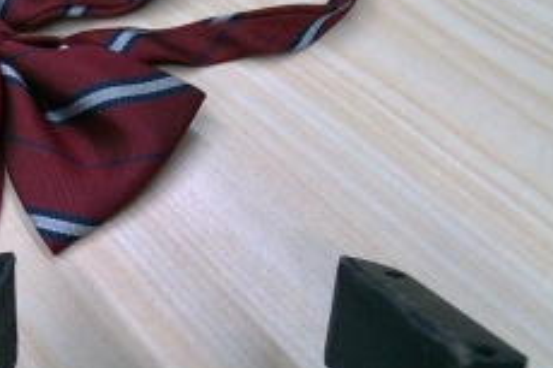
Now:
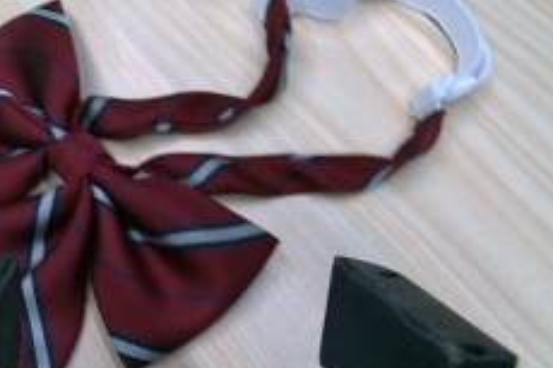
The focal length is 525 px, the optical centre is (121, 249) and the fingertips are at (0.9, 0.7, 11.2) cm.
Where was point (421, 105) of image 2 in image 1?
out of view
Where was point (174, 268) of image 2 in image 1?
[96, 140]
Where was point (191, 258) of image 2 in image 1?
[111, 118]
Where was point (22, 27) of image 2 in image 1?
out of view
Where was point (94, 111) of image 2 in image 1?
out of view
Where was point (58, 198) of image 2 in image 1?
out of view
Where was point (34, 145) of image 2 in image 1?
out of view
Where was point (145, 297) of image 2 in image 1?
[66, 169]
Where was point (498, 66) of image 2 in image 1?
out of view
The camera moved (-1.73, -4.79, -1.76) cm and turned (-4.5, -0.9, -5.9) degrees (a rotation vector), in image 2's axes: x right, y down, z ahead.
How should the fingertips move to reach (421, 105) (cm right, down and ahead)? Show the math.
In image 1: out of view, so can't triangulate
Depth: about 17.8 cm
Right of the camera = (x - centre x) * depth / focal length = (421 - 121) * 17.8 / 525 = 10.2 cm
Down from the camera = (y - centre y) * depth / focal length = (105 - 249) * 17.8 / 525 = -4.9 cm
From the fingertips = (right, down, depth) - fingertips = (10.2, -4.9, 17.8) - (0.9, 0.7, 11.2) = (9.3, -5.6, 6.6) cm
Between the fingers? no
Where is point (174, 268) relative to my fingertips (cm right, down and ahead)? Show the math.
In image 1: (96, 140)
Lens distortion: small
Without the rotation = (96, 140) rotated by (4.5, 0.9, 5.9) degrees = (118, 95)
Shift in y = 95 - 268 = -173 px
Pixels from centre = 95 - 249 = -154 px
Depth = (focal length * move down - pixels from centre * move ahead) / shift = (525 * (-4.79) - (-154) * (-1.76)) / (-173) = (-2514.75 - 271.04) / (-173) = -2785.79 / (-173) = 16.1 cm
Right of the camera = (x - centre x) * depth / focal length = (174 - 121) * 16.1 / 525 = 1.6 cm
Down from the camera = (y - centre y) * depth / focal length = (268 - 249) * 16.1 / 525 = 0.6 cm
From the fingertips = (right, down, depth) - fingertips = (1.6, 0.6, 16.1) - (0.9, 0.7, 11.2) = (0.7, -0.1, 4.9) cm
Between the fingers? no
